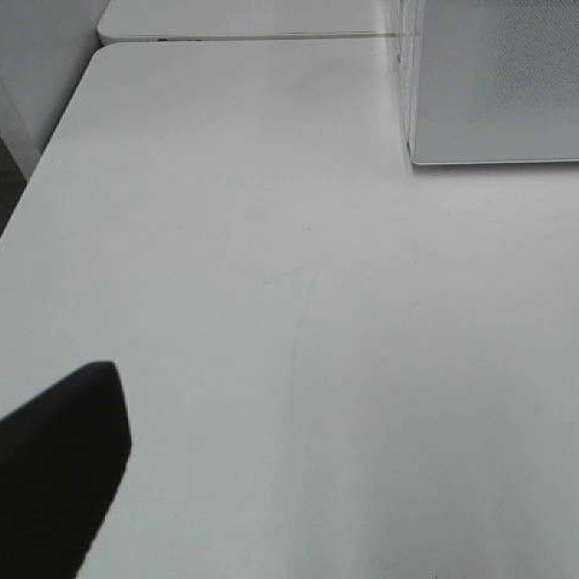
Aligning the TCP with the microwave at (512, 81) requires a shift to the right.
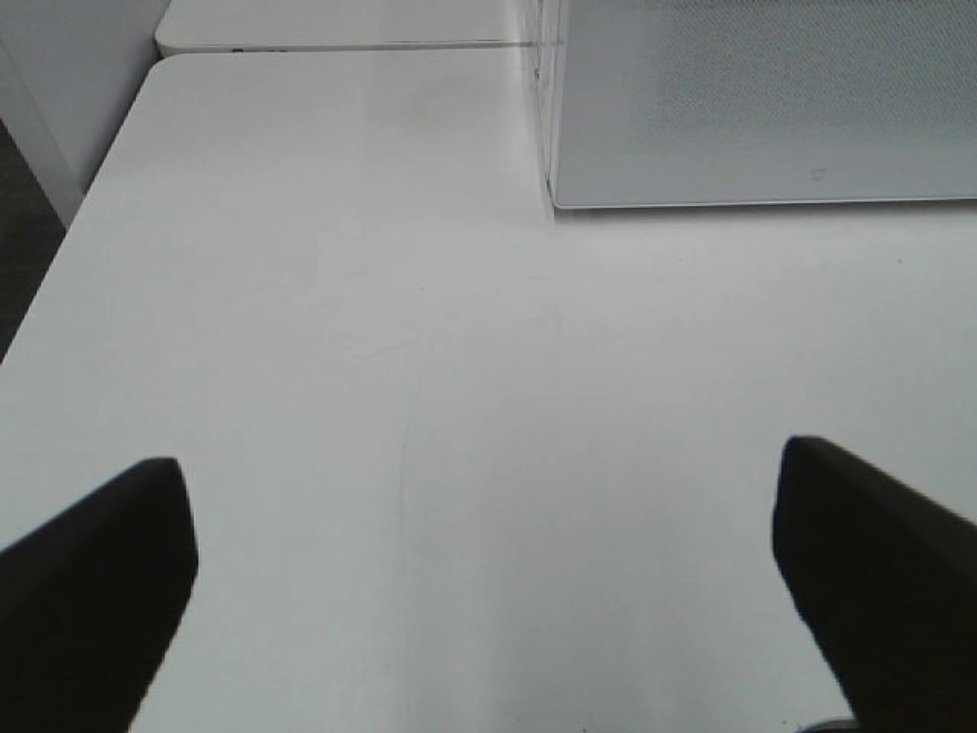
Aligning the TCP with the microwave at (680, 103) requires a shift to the right.
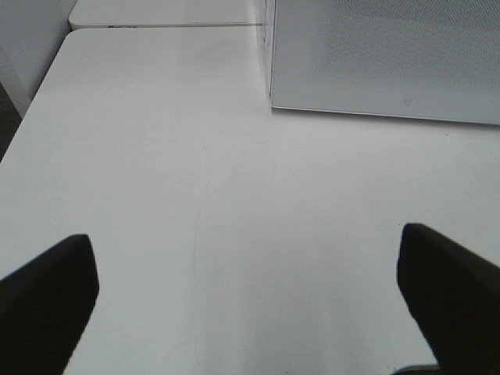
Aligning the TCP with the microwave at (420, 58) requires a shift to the right.
